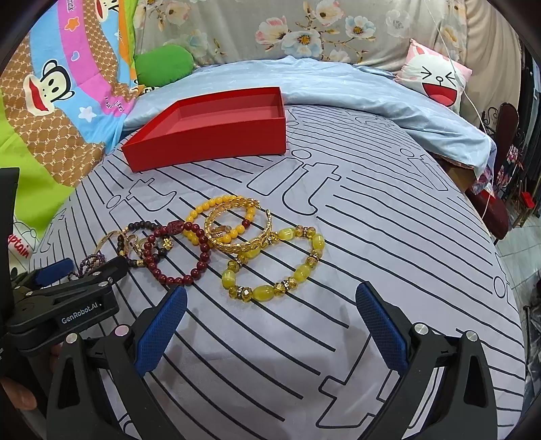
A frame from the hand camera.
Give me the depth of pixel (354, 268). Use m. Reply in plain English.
Measured from the camera, pixel (354, 268) is 0.149 m away.
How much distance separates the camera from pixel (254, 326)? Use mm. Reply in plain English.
The estimated depth of pixel (254, 326) from the camera is 126 mm.
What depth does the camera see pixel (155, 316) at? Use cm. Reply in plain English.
The depth of pixel (155, 316) is 7.6 cm.
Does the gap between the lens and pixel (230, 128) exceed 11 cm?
Yes
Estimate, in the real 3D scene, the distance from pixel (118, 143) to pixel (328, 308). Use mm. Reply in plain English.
Going straight from pixel (118, 143) to pixel (328, 308) covers 552 mm.
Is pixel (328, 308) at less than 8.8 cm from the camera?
No
